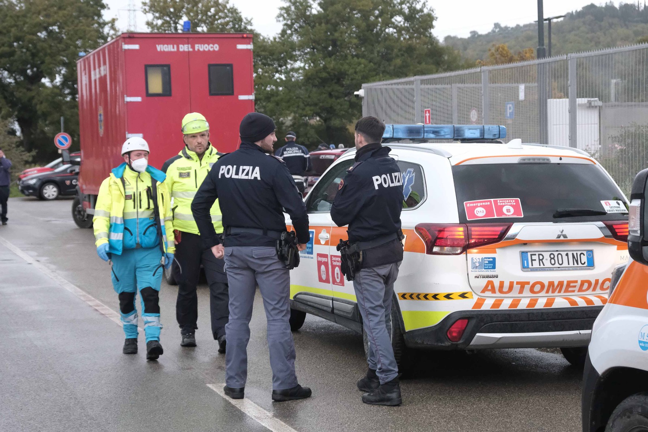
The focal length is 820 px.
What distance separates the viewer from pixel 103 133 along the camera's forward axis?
15297 mm

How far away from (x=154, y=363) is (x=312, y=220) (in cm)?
172

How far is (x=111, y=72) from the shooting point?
13820 mm

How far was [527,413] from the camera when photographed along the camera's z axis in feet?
16.8

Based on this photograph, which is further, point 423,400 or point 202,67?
point 202,67

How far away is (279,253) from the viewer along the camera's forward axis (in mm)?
5367

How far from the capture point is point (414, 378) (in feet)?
19.7

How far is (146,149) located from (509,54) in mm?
61687

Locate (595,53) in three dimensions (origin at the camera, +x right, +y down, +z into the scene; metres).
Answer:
(3.90, -2.34, 11.79)

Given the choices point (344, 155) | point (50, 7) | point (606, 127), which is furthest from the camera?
point (50, 7)

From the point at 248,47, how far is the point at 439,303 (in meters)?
9.09

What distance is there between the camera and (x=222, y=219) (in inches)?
231

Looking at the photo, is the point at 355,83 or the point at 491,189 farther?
the point at 355,83

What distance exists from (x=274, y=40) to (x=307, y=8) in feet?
11.6

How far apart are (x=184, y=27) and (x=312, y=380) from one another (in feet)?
30.2

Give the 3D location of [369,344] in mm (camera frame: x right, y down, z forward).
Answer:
(304, 866, 5523)

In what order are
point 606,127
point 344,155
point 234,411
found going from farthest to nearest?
point 606,127
point 344,155
point 234,411

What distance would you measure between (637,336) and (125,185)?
4.73 metres

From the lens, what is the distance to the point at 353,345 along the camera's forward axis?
7191 millimetres

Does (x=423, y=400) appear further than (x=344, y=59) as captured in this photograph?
No

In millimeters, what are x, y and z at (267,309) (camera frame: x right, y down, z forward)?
(-380, 627, 5484)

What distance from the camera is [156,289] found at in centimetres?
688

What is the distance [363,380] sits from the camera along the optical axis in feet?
18.6
